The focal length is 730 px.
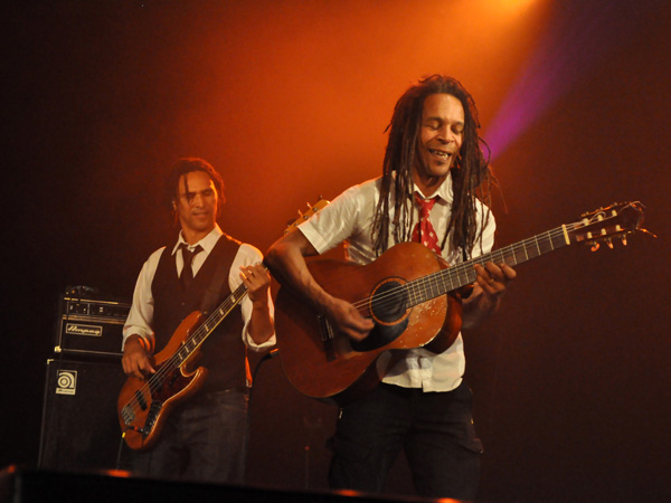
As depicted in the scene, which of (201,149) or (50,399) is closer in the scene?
(50,399)

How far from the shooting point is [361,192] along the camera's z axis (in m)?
3.21

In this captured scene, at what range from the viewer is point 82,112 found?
17.9ft

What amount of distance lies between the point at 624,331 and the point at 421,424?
2.28 m

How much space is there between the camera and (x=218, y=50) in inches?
216

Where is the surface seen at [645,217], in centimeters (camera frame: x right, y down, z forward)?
(196, -22, 463)

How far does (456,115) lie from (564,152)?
184 cm

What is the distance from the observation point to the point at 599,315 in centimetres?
470

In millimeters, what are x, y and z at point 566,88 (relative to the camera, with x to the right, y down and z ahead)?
(1533, -1080, 4867)

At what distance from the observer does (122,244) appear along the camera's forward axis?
5332 mm

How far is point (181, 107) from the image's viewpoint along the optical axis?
5.46 m

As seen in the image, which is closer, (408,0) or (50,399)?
(50,399)

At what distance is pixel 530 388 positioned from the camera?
4781mm

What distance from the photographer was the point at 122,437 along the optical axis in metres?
4.33

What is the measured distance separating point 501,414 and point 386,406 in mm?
2146

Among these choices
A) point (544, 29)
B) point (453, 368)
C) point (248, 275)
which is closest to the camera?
point (453, 368)

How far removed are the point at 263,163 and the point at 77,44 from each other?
167cm

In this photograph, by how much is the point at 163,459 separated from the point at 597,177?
3.20 metres

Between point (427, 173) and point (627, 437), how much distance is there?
2469mm

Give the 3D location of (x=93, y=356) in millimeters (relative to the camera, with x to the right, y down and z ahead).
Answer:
(-1503, 649, 4551)

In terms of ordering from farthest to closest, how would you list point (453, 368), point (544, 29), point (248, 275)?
point (544, 29) > point (248, 275) > point (453, 368)

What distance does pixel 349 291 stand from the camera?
314cm

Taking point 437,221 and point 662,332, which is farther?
point 662,332
